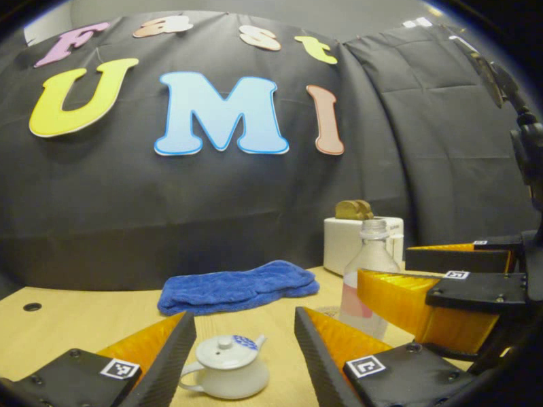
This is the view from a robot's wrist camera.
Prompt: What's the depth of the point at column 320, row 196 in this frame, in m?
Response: 0.695 meters.

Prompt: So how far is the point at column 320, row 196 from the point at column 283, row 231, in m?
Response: 0.184 meters.

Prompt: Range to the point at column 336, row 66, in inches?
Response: 32.8 inches.

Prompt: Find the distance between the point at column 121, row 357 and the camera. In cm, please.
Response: 5.7 centimeters.

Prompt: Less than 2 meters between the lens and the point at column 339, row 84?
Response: Yes.

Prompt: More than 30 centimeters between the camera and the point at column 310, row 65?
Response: Yes.

